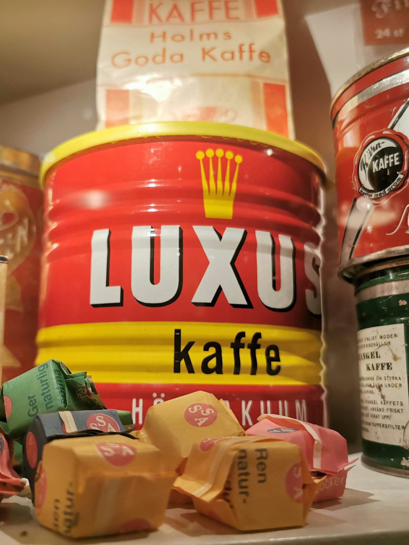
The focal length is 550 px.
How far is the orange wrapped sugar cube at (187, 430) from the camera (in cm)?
18.6
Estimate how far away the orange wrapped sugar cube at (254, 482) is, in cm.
14.3
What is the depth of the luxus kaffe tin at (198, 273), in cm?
25.8
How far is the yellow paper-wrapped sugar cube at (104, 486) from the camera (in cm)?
13.4
